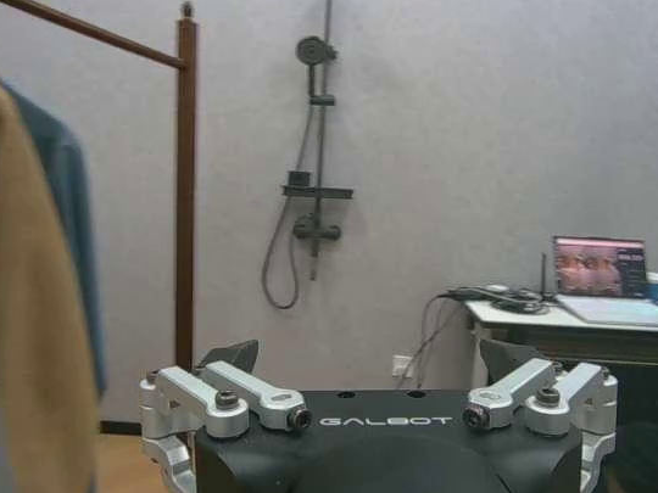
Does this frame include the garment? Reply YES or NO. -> YES.
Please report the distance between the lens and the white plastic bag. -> No white plastic bag in view.
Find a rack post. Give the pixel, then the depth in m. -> [184, 197], 1.18m
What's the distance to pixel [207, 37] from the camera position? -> 1.95m.
